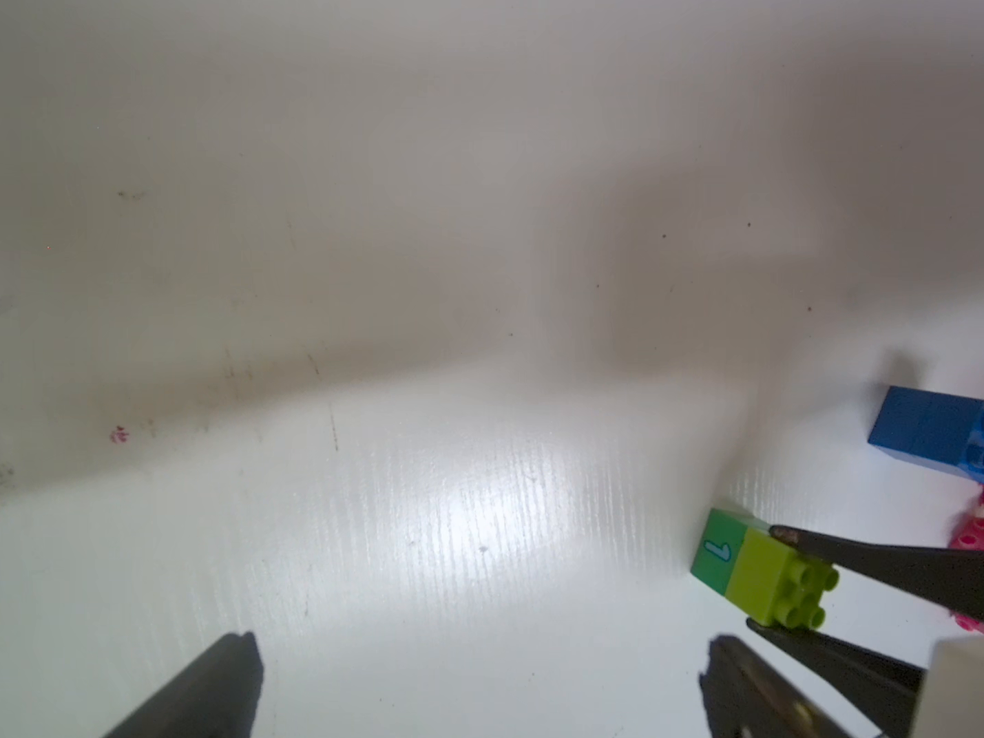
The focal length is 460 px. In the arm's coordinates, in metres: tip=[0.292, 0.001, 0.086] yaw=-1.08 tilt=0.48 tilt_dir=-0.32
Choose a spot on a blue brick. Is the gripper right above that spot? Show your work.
Blue brick: pixel (945, 431)
Spot straight below the gripper: (407, 518)
Error right in the image ≈ 0.254 m
Error up in the image ≈ 0.014 m
Image right, in the arm's axes = (cos(yaw), sin(yaw)) = (cos(-1.08), sin(-1.08)) = (0.471, -0.882)
Image up, in the arm's axes = (-sin(yaw), cos(yaw)) = (0.882, 0.471)
Move = error right * image right + error up * image up = 0.254 * (0.471, -0.882) + 0.014 * (0.882, 0.471) = (0.132, -0.217) m
New position = tip + move = (0.292, 0.001) + (0.132, -0.217) = (0.424, -0.216) m
Distance to move = sqrt(0.132^2 + (-0.217)^2) = 0.254 m
Lined up (within 0.02 m)? 0.254 >= 0.02, so no
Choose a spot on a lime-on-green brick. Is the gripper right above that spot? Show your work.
Lime-on-green brick: pixel (779, 584)
Spot straight below the gripper: (407, 518)
Error right in the image ≈ 0.144 m
Error up in the image ≈ -0.035 m
Image right, in the arm's axes = (cos(yaw), sin(yaw)) = (cos(-1.08), sin(-1.08)) = (0.471, -0.882)
Image up, in the arm's axes = (-sin(yaw), cos(yaw)) = (0.882, 0.471)
Move = error right * image right + error up * image up = 0.144 * (0.471, -0.882) + (-0.035) * (0.882, 0.471) = (0.037, -0.143) m
New position = tip + move = (0.292, 0.001) + (0.037, -0.143) = (0.329, -0.142) m
Distance to move = sqrt(0.037^2 + (-0.143)^2) = 0.148 m
Lined up (within 0.02 m)? 0.148 >= 0.02, so no
